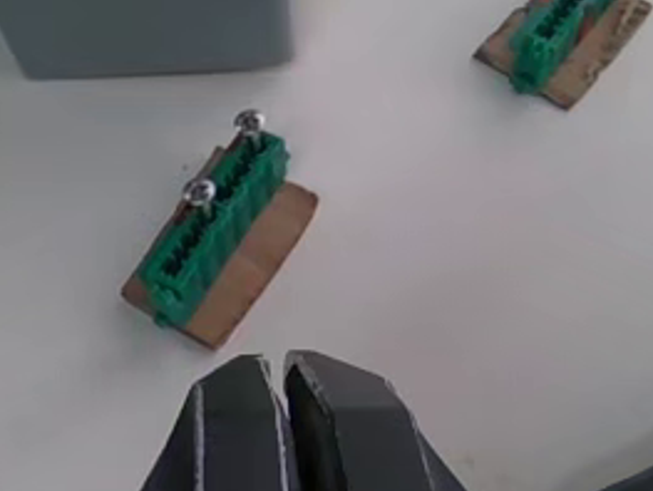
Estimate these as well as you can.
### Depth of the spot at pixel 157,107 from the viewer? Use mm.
The camera sees the spot at pixel 157,107 at a depth of 242 millimeters.

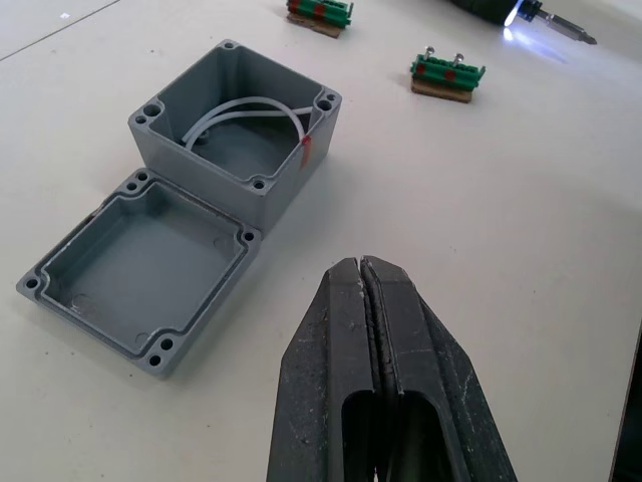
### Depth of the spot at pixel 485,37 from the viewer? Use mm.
The camera sees the spot at pixel 485,37 at a depth of 325 millimeters.

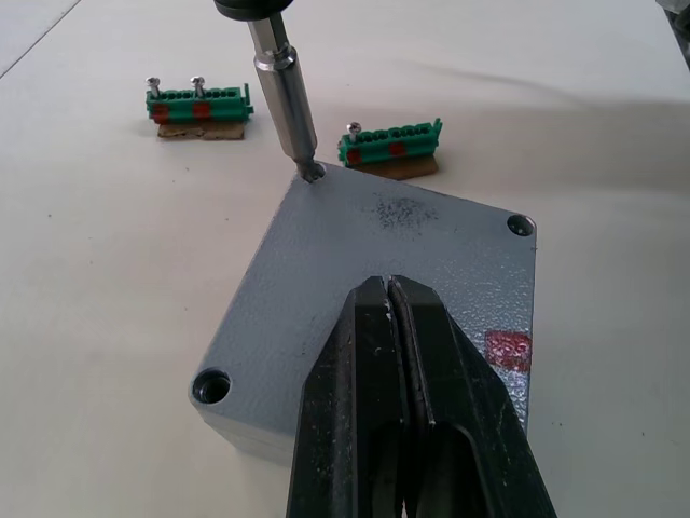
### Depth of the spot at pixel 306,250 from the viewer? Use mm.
The camera sees the spot at pixel 306,250 at a depth of 111 millimeters.

